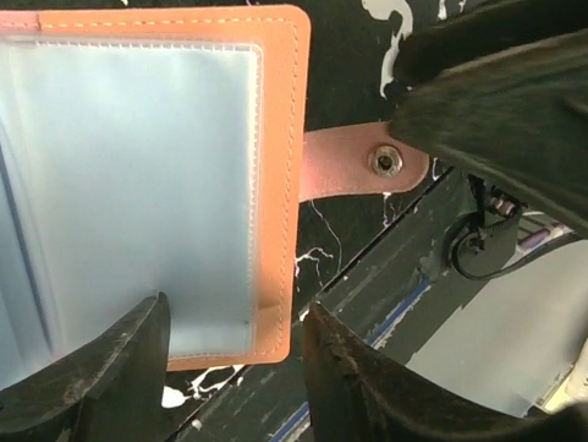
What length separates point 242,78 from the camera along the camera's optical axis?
0.451 ft

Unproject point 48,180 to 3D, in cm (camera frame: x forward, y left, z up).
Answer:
(13.5, 6.5, 1.1)

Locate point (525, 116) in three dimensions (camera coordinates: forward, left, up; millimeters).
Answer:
(123, -51, 23)

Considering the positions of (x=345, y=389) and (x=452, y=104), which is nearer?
(x=345, y=389)

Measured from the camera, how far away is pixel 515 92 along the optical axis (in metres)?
0.120

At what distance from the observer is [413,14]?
21.5 cm

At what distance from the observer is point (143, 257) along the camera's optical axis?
15.2 cm

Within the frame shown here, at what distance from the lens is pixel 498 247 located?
0.362 m

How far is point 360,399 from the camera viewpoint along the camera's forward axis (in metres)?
0.079

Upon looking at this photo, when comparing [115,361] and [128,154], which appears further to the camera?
[128,154]

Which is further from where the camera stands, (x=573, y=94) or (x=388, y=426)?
(x=573, y=94)

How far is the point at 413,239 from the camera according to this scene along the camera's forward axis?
0.292 m

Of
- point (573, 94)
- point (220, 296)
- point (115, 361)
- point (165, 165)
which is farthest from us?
point (220, 296)

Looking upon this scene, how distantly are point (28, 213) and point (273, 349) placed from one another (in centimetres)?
8.9

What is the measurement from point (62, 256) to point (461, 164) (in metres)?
0.110

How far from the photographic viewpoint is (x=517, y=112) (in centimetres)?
12.3

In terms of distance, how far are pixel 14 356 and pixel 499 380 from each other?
490 mm

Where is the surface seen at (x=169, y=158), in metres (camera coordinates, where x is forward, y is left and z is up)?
(0.141, 0.034, 0.017)

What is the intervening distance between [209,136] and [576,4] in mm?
96

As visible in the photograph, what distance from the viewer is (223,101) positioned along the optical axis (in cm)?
13.9

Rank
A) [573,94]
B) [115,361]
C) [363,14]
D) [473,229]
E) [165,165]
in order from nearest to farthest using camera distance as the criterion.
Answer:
1. [115,361]
2. [573,94]
3. [165,165]
4. [363,14]
5. [473,229]

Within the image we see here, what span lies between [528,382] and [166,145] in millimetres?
607

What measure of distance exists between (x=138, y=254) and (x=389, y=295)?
0.592 feet
